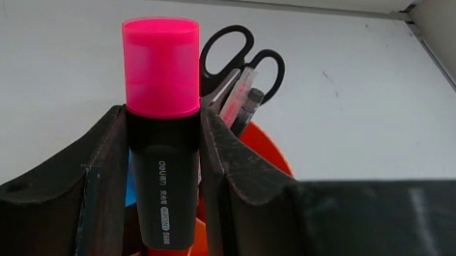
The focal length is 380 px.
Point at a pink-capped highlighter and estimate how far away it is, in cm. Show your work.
Position in the image: (160, 46)
Edge pixels: (160, 18), (163, 248)
Size in the image = sqrt((163 - 160)^2 + (248 - 18)^2) = 230 px
Physical size: about 8.0 cm
Depth = focal length * physical size / size in the image = 380 * 8.0 / 230 = 13.2 cm
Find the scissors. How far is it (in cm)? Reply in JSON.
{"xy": [210, 80], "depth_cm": 28.5}
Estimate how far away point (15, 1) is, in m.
0.399
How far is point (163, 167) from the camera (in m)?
0.125
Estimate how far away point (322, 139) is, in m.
0.439
